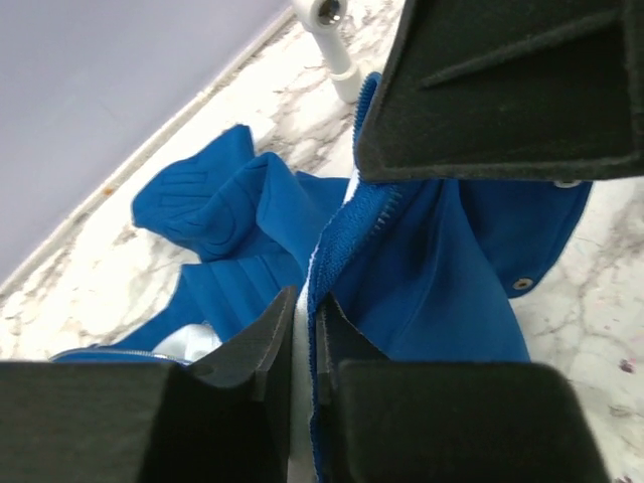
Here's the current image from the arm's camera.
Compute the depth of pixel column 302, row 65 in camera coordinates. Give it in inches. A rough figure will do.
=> 21 inches
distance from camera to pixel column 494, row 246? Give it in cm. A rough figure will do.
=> 23 centimetres
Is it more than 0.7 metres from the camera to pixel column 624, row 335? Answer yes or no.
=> No
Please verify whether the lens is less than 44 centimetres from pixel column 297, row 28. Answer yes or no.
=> No
